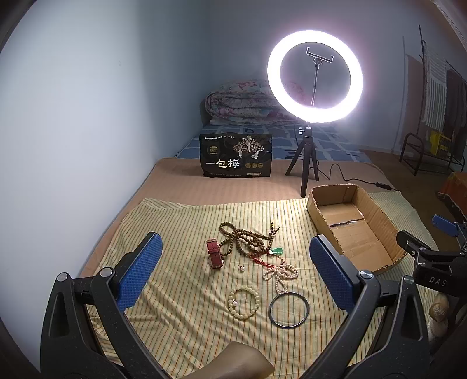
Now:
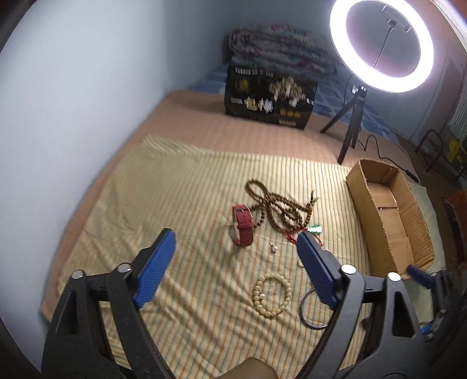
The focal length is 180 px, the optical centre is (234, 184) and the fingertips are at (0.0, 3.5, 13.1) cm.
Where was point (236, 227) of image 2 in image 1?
[209, 254]
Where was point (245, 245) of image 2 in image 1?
[218, 267]
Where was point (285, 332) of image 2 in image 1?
[258, 331]
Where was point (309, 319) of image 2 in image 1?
[279, 321]
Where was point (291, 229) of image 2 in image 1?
[255, 253]
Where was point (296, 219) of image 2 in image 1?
[259, 245]
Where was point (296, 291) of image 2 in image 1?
[264, 298]
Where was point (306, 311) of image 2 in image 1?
[275, 314]
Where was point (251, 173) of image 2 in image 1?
[223, 218]
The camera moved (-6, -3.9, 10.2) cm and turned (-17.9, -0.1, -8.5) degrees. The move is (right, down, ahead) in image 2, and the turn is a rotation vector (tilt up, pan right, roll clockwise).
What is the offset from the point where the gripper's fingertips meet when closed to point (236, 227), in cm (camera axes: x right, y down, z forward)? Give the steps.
Match in image 1: (209, 254)
Lens distortion: too large to triangulate
Estimated depth ~ 26.4 cm
Right of the camera ~ 0.3 cm
Down from the camera ~ 6.5 cm
Offset = (right, down, depth) - fingertips = (0.3, 6.5, 26.4) - (0.0, 3.5, 13.1) = (0.3, 3.0, 13.3) cm
Would the fingertips close on that exact spot? no
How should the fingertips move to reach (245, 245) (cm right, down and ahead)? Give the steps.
Match in image 1: (218, 267)
Lens distortion: too large to triangulate
Estimated depth ~ 23.0 cm
Right of the camera ~ 1.5 cm
Down from the camera ~ 8.1 cm
Offset = (right, down, depth) - fingertips = (1.5, 8.1, 23.0) - (0.0, 3.5, 13.1) = (1.5, 4.6, 9.9) cm
Would the fingertips close on that exact spot? no
